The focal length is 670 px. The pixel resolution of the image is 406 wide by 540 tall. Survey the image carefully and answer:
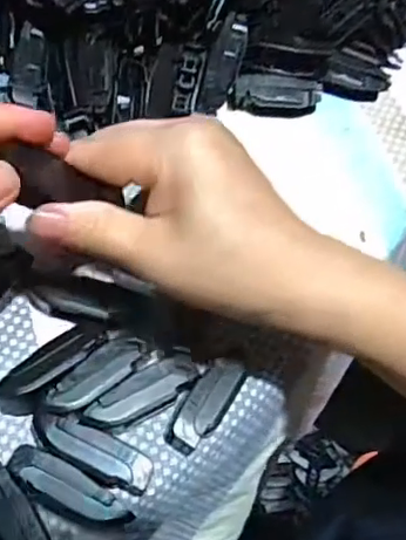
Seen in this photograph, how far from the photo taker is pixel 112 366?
0.955ft

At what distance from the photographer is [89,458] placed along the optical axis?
0.27 m

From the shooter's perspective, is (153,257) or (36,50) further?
(36,50)

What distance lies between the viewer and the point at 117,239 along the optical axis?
0.823 ft

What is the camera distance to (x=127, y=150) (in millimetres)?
249

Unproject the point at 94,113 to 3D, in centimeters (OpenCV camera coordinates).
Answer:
(-5.6, -8.0, 34.4)

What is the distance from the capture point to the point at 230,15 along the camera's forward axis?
0.37 metres

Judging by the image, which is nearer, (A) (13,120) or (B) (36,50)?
(A) (13,120)

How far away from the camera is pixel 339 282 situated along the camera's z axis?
0.26 meters

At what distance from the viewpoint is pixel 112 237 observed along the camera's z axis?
0.25m

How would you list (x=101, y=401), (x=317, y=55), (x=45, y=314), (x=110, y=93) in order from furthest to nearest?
(x=317, y=55), (x=110, y=93), (x=45, y=314), (x=101, y=401)

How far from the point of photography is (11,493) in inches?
10.19

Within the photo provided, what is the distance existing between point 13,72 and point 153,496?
0.721 feet

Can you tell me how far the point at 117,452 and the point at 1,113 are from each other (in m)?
0.14

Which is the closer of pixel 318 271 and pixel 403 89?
pixel 318 271

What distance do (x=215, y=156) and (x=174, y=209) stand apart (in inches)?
0.92

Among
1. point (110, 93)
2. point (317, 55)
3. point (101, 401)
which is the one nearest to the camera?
point (101, 401)

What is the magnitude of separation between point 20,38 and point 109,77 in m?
0.05

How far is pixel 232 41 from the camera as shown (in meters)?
0.37

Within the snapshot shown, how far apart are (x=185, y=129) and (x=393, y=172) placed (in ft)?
0.57

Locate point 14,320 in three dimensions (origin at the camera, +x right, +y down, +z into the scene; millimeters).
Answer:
(-89, 24, 310)

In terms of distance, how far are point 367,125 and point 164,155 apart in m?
0.19

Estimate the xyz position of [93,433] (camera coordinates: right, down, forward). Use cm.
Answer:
(-4.6, 6.8, 27.4)
